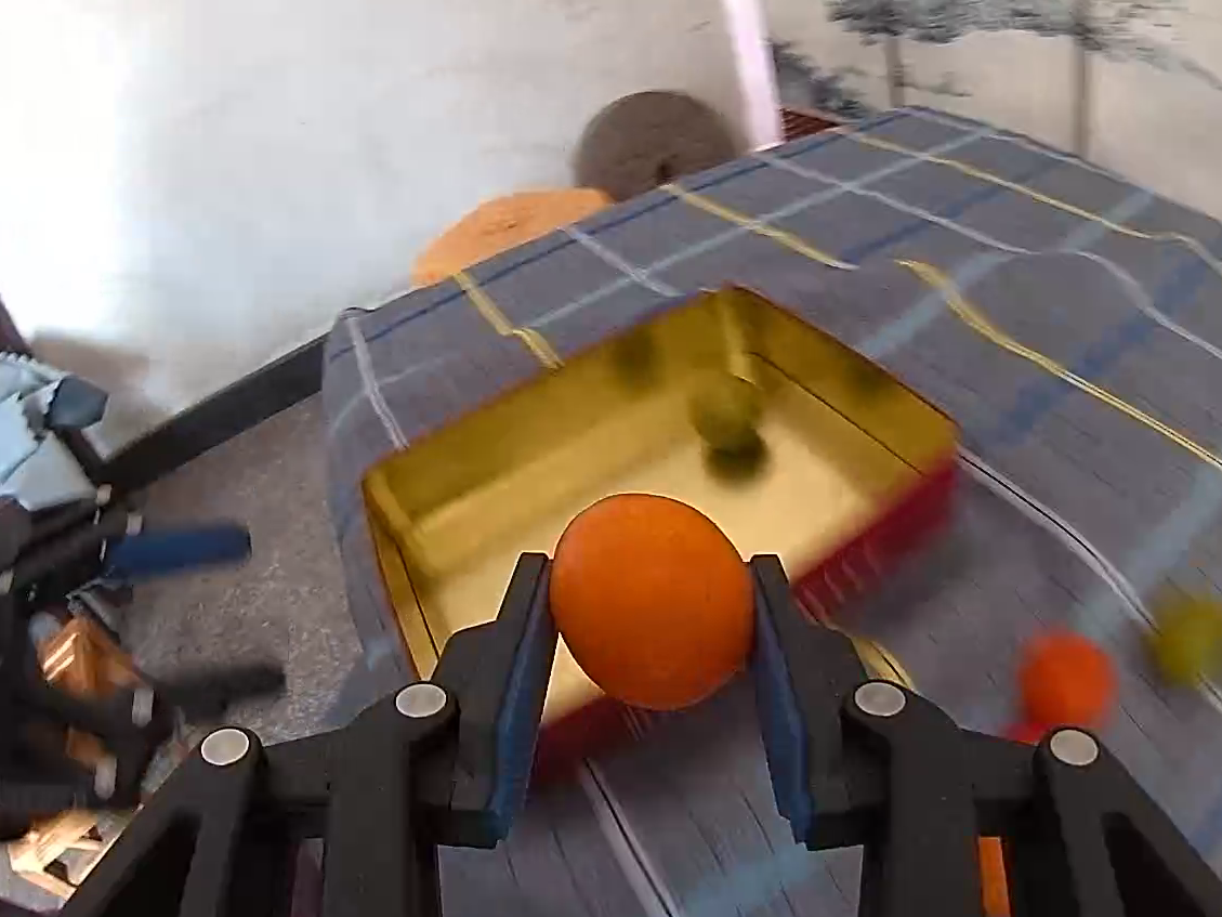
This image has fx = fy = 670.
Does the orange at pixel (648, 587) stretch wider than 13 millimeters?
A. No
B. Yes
B. Yes
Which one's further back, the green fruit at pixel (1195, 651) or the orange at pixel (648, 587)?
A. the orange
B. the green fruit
B. the green fruit
